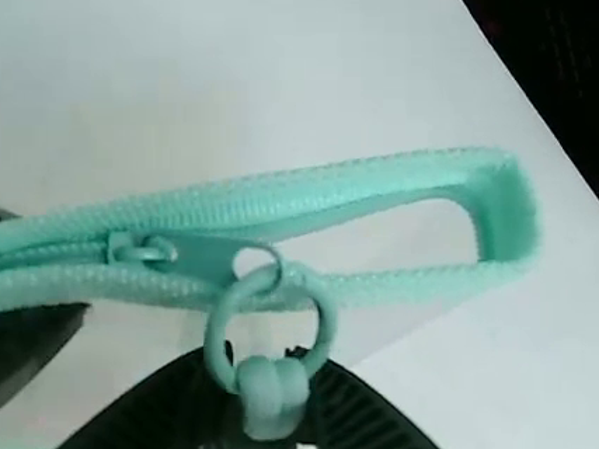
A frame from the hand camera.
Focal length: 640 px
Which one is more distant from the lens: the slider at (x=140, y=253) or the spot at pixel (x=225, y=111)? Looks like the spot at pixel (x=225, y=111).
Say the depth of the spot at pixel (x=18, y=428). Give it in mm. About 272 mm.
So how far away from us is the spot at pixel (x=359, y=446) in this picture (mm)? The camera is 104 mm from the spot at pixel (x=359, y=446).
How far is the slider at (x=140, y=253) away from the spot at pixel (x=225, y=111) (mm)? Approximately 262 mm.
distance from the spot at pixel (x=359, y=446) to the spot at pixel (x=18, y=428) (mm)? Best guess: 221 mm.
